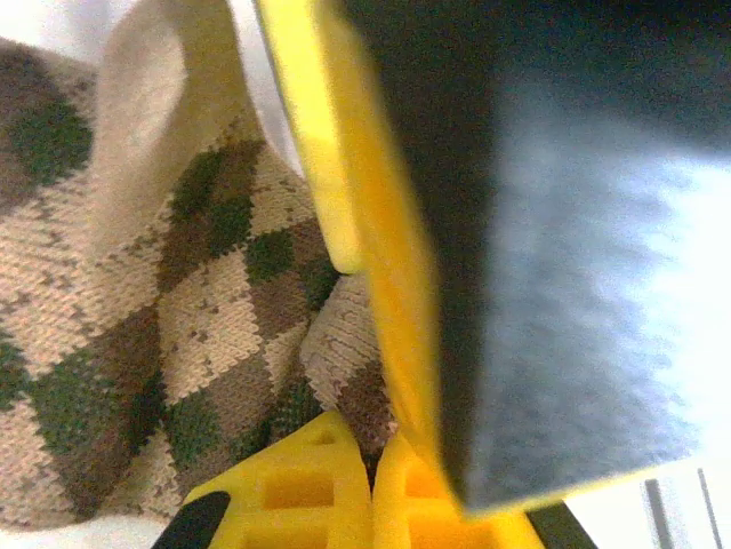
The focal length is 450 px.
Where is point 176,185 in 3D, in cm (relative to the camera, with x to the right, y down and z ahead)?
(-3.9, -1.8, 9.1)

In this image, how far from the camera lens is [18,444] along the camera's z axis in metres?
0.074

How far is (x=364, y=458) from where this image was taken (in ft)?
0.244

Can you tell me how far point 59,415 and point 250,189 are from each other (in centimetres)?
5.7

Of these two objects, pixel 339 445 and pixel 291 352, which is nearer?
pixel 339 445

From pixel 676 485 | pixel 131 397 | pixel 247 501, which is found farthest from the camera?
pixel 676 485

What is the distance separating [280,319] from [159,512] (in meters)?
0.044

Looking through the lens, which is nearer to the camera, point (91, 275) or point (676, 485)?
point (91, 275)

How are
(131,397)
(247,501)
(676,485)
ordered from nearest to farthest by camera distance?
1. (247,501)
2. (131,397)
3. (676,485)

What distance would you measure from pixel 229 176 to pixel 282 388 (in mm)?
48

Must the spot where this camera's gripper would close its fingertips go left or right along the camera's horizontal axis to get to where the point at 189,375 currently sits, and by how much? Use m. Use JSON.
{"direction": "left", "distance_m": 0.037}

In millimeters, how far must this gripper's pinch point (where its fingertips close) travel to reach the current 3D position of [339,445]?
18

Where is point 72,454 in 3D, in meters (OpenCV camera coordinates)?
(-0.051, 0.031, 0.077)

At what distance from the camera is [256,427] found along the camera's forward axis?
0.091 metres

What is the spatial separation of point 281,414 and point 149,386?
2.6cm

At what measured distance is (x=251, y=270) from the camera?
99mm

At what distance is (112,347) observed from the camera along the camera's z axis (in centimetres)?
8.1

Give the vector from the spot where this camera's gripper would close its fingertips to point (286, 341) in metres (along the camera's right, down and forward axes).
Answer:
(-0.019, -0.020, 0.004)

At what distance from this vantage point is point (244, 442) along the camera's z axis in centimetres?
9.0

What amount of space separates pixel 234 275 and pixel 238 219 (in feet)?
0.042

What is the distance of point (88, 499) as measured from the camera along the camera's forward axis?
0.080m

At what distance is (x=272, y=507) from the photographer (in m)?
0.064

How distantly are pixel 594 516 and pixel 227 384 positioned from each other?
13.4 cm

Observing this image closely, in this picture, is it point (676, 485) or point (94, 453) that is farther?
point (676, 485)

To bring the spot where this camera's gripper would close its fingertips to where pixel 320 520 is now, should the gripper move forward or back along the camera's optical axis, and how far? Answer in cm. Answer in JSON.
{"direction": "back", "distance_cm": 3.5}

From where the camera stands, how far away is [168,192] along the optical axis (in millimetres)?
90

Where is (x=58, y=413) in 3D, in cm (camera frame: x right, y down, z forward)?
(-5.3, 2.4, 7.6)
